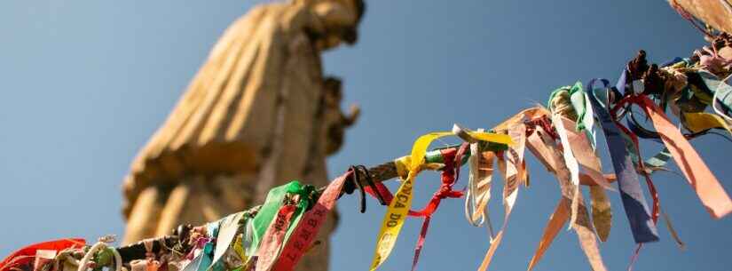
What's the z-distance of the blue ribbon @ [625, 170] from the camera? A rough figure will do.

0.88 meters

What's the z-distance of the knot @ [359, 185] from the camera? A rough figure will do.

0.95 meters

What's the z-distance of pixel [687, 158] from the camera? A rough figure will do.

0.87 meters

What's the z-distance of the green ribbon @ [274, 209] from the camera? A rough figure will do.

0.96 meters

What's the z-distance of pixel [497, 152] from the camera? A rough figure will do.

0.95 meters

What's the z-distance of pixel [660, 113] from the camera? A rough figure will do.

0.92 meters

